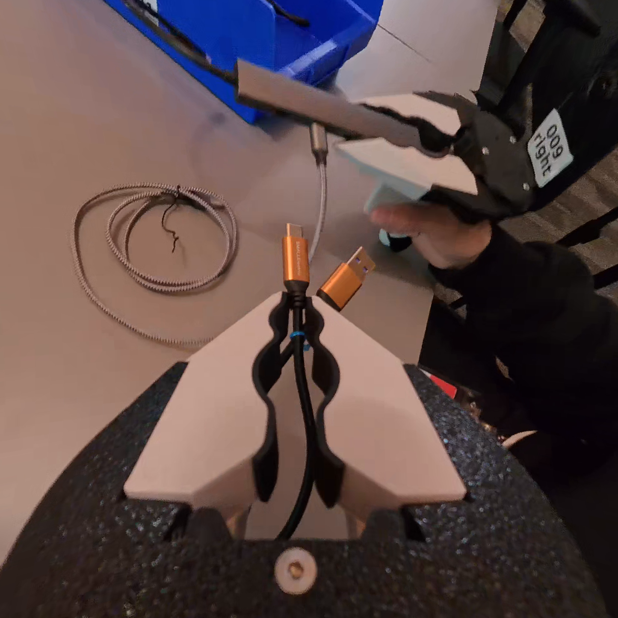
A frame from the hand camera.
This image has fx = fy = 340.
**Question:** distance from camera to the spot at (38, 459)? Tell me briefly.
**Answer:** Along the camera's viewing axis, the spot at (38, 459) is 186 mm out.

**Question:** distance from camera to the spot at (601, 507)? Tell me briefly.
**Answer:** Along the camera's viewing axis, the spot at (601, 507) is 254 mm out.

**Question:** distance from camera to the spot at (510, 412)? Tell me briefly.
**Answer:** Along the camera's viewing axis, the spot at (510, 412) is 401 mm out.

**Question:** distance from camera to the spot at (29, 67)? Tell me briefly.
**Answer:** Along the camera's viewing axis, the spot at (29, 67) is 291 mm out.

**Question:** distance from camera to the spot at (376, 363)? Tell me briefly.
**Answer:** Along the camera's viewing axis, the spot at (376, 363) is 97 mm out.

